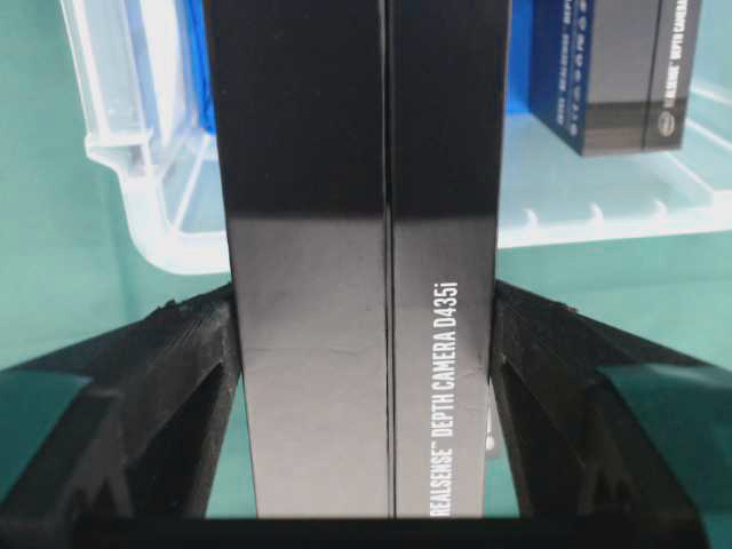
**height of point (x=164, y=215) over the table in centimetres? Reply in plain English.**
Relative to the table, the height of point (x=164, y=215) is 16.0 centimetres.

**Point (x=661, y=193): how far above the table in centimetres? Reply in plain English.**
Relative to the table, the height of point (x=661, y=193) is 13.7 centimetres.

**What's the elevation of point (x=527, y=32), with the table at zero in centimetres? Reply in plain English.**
Point (x=527, y=32) is 2.3 centimetres above the table.

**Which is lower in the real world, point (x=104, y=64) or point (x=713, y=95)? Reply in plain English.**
The one that's lower is point (x=713, y=95).

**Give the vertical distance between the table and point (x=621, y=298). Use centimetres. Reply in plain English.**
Measured up from the table, point (x=621, y=298) is at 0.0 centimetres.

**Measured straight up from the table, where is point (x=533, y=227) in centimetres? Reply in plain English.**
Relative to the table, the height of point (x=533, y=227) is 15.6 centimetres.

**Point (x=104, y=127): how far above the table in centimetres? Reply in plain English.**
Relative to the table, the height of point (x=104, y=127) is 16.2 centimetres.

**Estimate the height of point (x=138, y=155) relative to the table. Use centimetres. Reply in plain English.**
Point (x=138, y=155) is 16.2 centimetres above the table.

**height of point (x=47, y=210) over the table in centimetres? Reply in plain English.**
Point (x=47, y=210) is 0.0 centimetres above the table.

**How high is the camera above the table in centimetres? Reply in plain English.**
The camera is 44.9 centimetres above the table.

